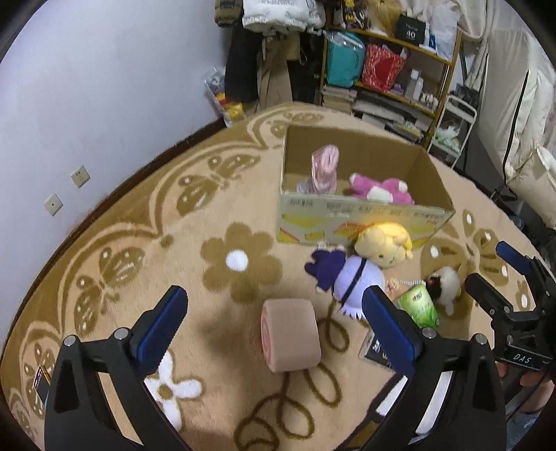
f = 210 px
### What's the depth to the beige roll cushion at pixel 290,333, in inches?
7.6

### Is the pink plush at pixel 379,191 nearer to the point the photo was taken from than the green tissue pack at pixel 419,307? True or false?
False

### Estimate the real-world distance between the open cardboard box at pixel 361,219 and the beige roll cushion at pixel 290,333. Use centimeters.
15.4

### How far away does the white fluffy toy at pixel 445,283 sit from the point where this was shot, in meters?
0.234

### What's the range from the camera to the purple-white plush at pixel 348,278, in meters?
0.244

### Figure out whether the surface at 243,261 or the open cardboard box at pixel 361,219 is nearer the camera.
open cardboard box at pixel 361,219

